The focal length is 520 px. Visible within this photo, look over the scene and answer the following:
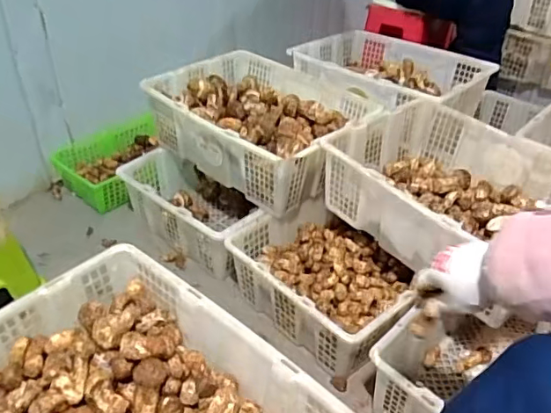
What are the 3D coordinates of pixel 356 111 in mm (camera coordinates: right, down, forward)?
(194, -230, 1252)

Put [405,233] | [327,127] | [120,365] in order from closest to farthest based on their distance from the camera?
1. [120,365]
2. [405,233]
3. [327,127]

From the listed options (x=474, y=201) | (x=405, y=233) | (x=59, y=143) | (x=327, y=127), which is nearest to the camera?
(x=405, y=233)

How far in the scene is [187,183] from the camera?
4.557 feet

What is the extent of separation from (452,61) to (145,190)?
3.067 feet

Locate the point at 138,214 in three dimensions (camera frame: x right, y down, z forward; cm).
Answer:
(-34.0, 2.1, 129.1)

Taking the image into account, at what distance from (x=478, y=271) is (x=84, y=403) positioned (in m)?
0.474

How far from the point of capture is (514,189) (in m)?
1.065

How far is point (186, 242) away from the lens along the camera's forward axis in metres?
1.237

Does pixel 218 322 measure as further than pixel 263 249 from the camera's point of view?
No

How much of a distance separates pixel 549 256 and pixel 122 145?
51.18 inches

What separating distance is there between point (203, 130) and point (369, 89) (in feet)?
1.636

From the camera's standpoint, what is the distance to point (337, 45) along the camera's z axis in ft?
5.277

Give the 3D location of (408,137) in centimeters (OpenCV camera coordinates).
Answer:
(33.1, -17.1, 128.9)

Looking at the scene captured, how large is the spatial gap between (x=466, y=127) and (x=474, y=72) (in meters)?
0.333

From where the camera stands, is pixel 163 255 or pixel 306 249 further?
pixel 163 255

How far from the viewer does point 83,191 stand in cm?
137.1

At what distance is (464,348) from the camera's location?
3.360ft

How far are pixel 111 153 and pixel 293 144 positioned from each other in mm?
651

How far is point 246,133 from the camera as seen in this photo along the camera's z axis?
1.133 meters

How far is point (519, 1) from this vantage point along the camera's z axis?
1.600 meters

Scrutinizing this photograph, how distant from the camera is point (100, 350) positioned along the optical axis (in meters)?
0.662

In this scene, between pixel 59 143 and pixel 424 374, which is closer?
pixel 424 374
